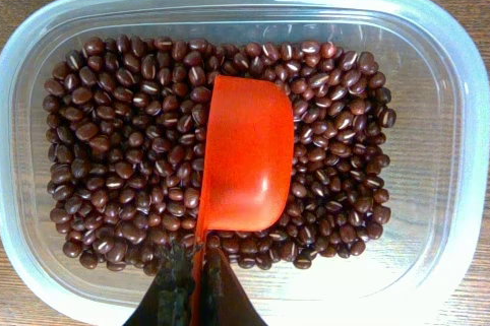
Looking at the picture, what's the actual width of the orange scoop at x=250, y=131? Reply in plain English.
The orange scoop at x=250, y=131: about 1.1 inches.

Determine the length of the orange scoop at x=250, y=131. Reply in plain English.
It's about 2.1 inches long.

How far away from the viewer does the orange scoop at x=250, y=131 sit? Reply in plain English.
About 4.2 inches from the camera.

